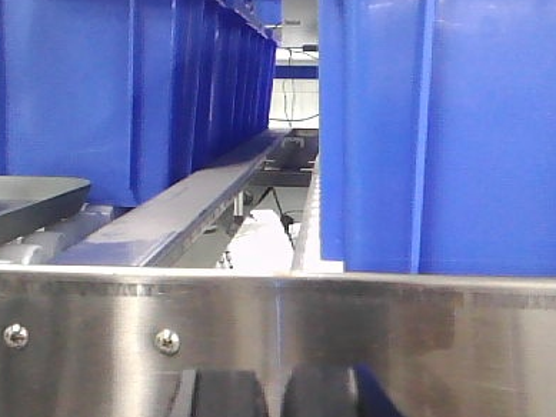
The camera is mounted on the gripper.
For my depth test, please say which of pixel x=242, y=407 and pixel x=550, y=159 is the farther object. Pixel x=550, y=159
Could you estimate how far pixel x=523, y=107 is from the camera? Report lengths in inches. Approximately 10.0 inches
Say which is more distant from the camera: pixel x=262, y=292 or pixel x=75, y=12. Pixel x=75, y=12
I'm wondering how far pixel x=242, y=407 is from pixel x=460, y=243. Report lengths in inches. Approximately 7.2 inches
Not the pixel distance, the real one: how far is pixel x=550, y=159 from pixel x=523, y=107? Report lengths in inches. Approximately 0.8 inches
Give me the range from the camera to pixel x=460, y=243. Report lengths in inches. Approximately 10.4 inches
